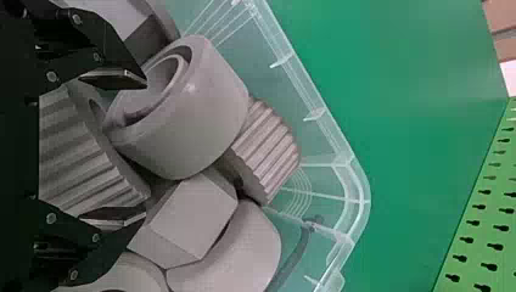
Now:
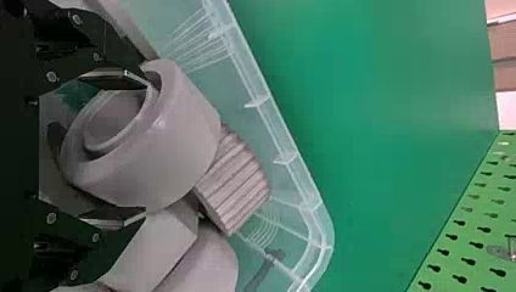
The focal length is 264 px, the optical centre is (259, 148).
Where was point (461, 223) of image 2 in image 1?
[487, 192]
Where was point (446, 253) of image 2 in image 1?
[476, 224]
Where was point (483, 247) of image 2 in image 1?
[514, 212]
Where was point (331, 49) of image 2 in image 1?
[333, 29]
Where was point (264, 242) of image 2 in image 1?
[300, 212]
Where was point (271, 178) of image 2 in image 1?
[301, 139]
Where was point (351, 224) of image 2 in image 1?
[376, 200]
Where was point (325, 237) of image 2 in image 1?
[362, 191]
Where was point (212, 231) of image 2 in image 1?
[249, 202]
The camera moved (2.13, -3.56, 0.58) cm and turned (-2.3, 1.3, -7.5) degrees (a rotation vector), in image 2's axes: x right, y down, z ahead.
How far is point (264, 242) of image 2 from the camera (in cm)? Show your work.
Same point in image 1: (300, 212)
Lens distortion: small
With the camera's turn undone = (300, 212) rotated by (2.3, -1.3, 7.5) degrees = (286, 205)
Parallax in y = 205 - 242 = -37 px
Pixels from centre = 205 - 148 = 57 px
Depth = (focal length * move down - pixels from centre * move ahead) / parallax = (264 * (-3.56) - 57 * 0.58) / (-37) = (-939.84 - 33.06) / (-37) = -972.9 / (-37) = 26.3 cm
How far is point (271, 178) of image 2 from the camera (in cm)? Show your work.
Same point in image 1: (301, 139)
Lens distortion: small
With the camera's turn undone = (301, 139) rotated by (2.3, -1.3, 7.5) degrees = (296, 134)
Parallax in y = 134 - 178 = -44 px
Pixels from centre = 134 - 148 = -14 px
Depth = (focal length * move down - pixels from centre * move ahead) / parallax = (264 * (-3.56) - (-14) * 0.58) / (-44) = (-939.84 - (-8.12)) / (-44) = -931.72 / (-44) = 21.2 cm
